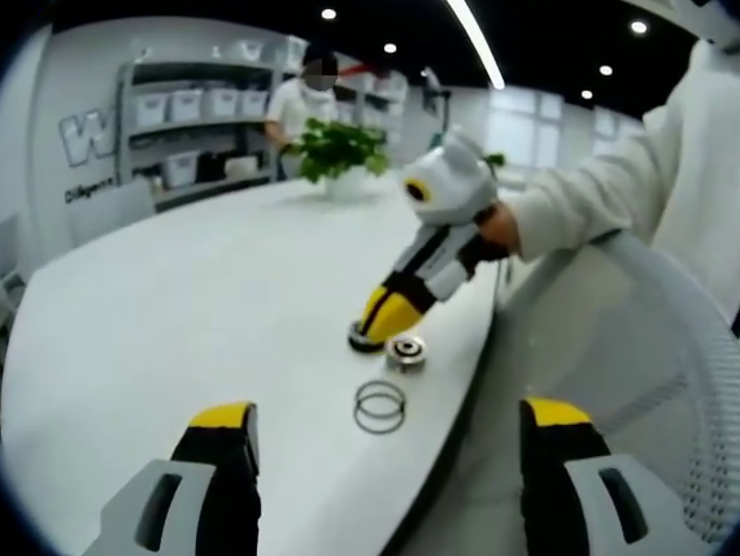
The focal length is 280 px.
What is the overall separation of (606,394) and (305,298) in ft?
1.212

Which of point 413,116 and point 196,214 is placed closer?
point 196,214

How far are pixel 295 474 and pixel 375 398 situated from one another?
10.5 cm

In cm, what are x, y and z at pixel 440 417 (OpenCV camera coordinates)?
(6.2, 12.5, 21.9)

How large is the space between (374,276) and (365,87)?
12.309 feet

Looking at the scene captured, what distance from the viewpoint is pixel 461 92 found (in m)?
4.336

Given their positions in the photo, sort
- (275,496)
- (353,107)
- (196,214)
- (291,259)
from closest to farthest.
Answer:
1. (275,496)
2. (291,259)
3. (196,214)
4. (353,107)

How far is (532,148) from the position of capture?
12.967ft

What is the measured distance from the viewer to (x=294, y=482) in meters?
0.159

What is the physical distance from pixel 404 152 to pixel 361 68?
2007 mm

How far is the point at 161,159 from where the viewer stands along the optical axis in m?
1.830

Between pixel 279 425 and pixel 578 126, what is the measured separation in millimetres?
5643

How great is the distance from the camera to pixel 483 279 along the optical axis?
458mm

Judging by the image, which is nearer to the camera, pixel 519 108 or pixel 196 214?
pixel 196 214

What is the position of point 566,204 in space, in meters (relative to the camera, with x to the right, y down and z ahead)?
(0.205, -0.077, 0.229)

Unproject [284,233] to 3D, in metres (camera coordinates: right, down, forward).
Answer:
(-0.206, -0.107, 0.638)

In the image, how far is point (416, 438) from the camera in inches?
7.91

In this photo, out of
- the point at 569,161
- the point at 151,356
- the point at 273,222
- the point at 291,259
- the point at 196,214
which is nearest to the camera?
the point at 151,356

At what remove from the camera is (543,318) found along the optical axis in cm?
26.2

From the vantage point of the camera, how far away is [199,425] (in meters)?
0.080

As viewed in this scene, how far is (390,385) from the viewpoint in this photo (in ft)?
0.831

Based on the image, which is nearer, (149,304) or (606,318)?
(606,318)

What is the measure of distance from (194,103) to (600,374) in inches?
98.57
